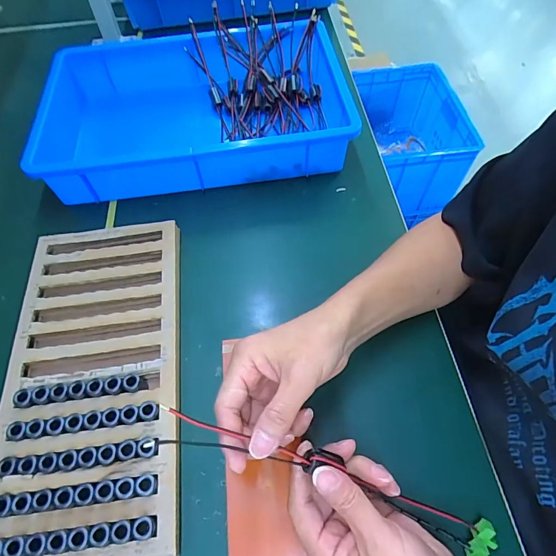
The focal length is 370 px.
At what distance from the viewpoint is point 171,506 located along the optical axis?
1.019ft

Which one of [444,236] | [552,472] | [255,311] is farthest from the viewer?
[255,311]

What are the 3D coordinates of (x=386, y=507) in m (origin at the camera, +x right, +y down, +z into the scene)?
(0.089, 0.189, 0.300)

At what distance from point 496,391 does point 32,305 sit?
49.0cm

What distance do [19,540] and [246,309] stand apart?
0.290m

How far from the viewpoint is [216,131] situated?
60.1 cm

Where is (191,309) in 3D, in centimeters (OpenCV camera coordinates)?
(-10.0, 3.7, 42.8)

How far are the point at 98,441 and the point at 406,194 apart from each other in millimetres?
985

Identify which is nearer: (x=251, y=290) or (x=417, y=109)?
(x=251, y=290)

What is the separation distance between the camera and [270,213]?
519 mm

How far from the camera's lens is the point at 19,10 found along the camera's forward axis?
756mm

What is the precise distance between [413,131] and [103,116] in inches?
38.53

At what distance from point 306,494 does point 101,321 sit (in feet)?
0.910

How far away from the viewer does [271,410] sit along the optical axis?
26.2 cm

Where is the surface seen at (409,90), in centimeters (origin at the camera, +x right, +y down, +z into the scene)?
(40.8, -57.8, 119.4)

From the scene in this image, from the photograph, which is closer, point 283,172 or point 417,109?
point 283,172

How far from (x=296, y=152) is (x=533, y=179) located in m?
0.271

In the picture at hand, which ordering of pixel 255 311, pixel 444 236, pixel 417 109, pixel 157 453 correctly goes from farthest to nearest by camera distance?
pixel 417 109, pixel 255 311, pixel 444 236, pixel 157 453

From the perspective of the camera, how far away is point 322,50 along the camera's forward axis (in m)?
0.592

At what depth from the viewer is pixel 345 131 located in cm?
47.3

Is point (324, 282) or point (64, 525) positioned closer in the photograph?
point (64, 525)

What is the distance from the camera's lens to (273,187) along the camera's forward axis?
534 millimetres

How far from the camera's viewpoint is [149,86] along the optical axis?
0.626 metres
